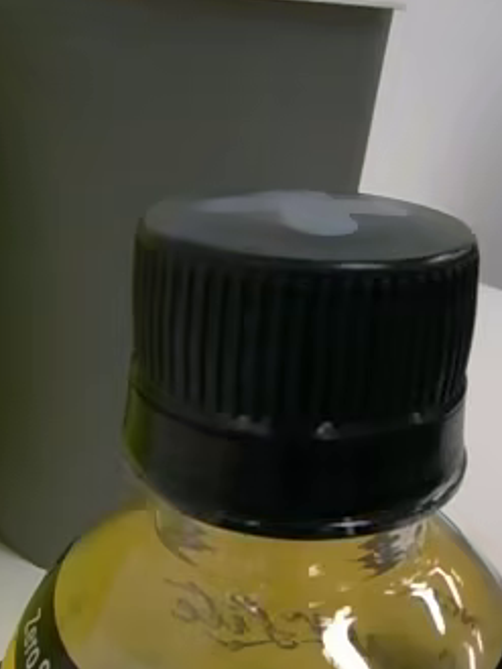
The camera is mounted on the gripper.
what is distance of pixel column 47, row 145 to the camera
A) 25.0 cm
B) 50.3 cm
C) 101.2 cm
A)

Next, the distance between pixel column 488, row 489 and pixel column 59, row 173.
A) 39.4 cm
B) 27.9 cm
B)

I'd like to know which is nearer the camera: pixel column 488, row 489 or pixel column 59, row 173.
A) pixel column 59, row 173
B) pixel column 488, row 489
A)

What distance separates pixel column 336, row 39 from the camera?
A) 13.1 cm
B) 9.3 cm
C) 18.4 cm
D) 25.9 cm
D)

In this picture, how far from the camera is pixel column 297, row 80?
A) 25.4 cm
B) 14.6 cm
A)

